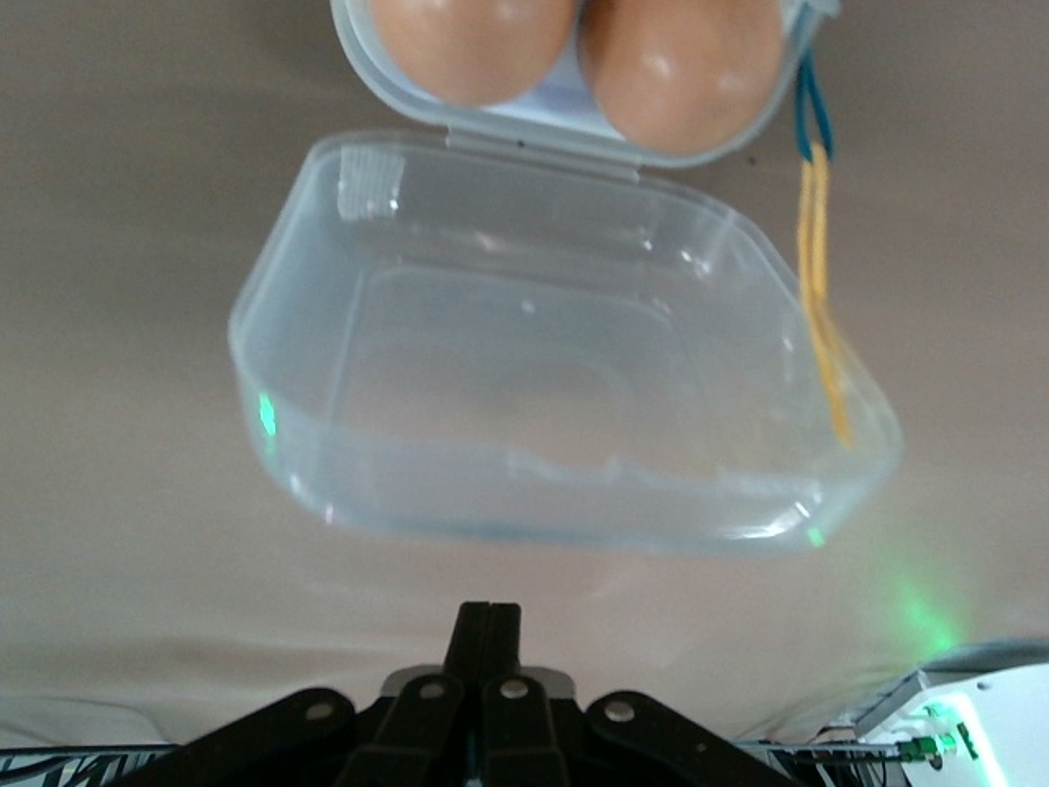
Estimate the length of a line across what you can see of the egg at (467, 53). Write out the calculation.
True size ~ 3.4 cm
Edge pixels: (389, 53), (559, 53)
Size in the image = 559 - 389 = 170 px
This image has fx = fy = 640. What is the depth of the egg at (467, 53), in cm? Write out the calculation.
Depth = focal length * true size / size in the image = 640 * 3.4 / 170 = 12.8 cm
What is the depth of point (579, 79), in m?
0.138
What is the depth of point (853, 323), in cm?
24.6
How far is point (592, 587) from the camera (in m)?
0.396
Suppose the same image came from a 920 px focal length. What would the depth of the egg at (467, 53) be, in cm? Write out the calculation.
Depth = focal length * true size / size in the image = 920 * 3.4 / 170 = 18.4 cm
